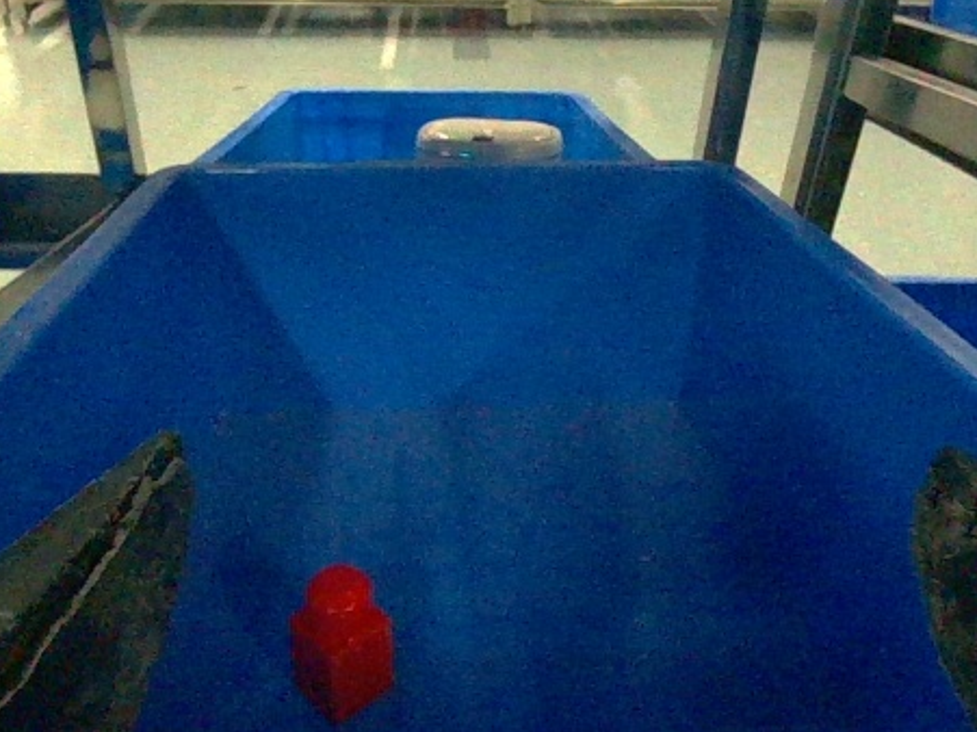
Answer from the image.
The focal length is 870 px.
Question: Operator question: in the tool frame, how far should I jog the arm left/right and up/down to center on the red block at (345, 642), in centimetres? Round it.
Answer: left 6 cm; down 23 cm

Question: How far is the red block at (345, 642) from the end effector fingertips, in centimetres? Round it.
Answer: 28 cm

